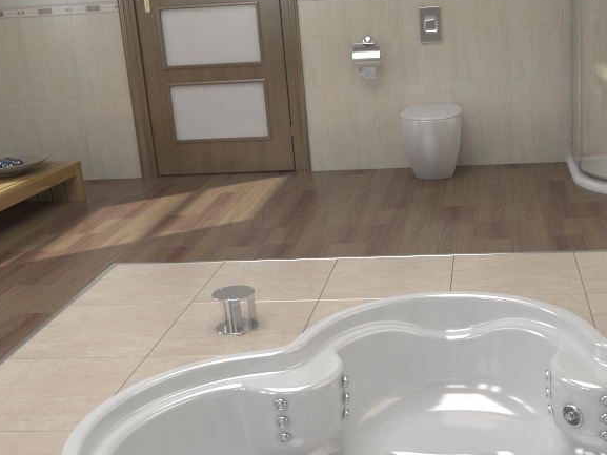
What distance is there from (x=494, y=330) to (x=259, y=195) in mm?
2170

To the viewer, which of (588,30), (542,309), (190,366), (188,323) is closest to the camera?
(190,366)

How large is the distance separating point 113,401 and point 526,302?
145 cm

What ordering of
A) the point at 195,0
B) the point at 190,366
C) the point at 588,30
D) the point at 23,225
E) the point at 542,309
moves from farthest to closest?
the point at 195,0 → the point at 23,225 → the point at 588,30 → the point at 542,309 → the point at 190,366

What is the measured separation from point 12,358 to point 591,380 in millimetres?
1933

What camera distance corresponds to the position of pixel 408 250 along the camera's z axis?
13.2ft

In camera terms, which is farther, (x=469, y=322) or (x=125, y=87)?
(x=125, y=87)

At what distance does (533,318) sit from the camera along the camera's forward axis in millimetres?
3264

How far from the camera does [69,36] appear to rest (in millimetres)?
5737

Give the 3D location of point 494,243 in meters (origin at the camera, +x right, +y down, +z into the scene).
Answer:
(0.84, 0.07, 4.03)

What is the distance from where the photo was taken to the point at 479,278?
3.61 m

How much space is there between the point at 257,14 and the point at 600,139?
2.12 metres

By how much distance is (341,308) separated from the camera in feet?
11.3

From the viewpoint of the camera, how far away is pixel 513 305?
3315mm

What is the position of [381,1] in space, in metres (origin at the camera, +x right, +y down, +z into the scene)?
(0.45, -1.29, 5.33)

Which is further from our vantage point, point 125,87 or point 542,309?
point 125,87

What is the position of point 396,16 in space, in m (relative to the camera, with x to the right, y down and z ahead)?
(0.53, -1.21, 5.34)

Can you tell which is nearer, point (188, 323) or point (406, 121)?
point (188, 323)

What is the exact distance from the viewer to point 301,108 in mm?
5580

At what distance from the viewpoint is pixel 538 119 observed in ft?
17.6

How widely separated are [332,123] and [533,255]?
2073 millimetres

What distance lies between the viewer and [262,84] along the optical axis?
5633 mm

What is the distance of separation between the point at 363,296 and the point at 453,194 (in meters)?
1.52
